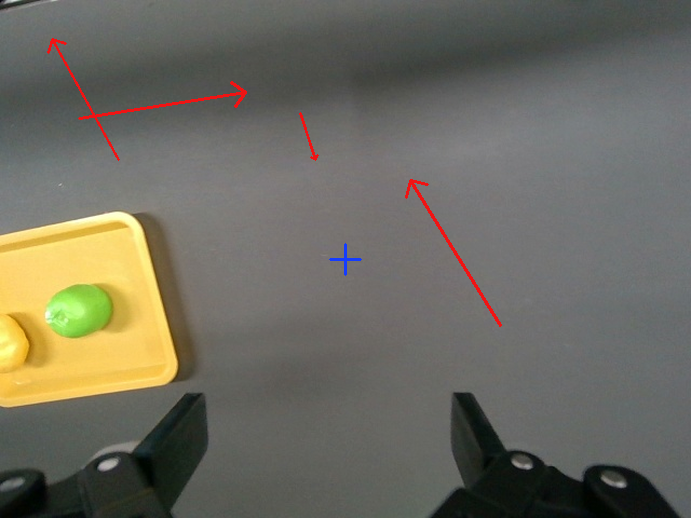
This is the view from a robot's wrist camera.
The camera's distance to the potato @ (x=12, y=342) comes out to 24.3 inches.
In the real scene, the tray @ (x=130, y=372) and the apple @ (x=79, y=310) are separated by 5.3 inches, point to point.
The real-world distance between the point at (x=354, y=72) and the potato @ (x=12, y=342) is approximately 24.9 inches.
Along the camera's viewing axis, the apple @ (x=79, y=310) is 22.6 inches out.
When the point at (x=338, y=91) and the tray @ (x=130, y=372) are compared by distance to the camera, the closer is the point at (x=338, y=91).
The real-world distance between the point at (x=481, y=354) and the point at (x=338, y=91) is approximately 16.4 inches.
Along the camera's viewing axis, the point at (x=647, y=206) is 21.4 inches out.
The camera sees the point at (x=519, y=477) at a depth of 3.9 inches.
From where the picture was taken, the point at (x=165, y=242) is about 24.1 inches away.
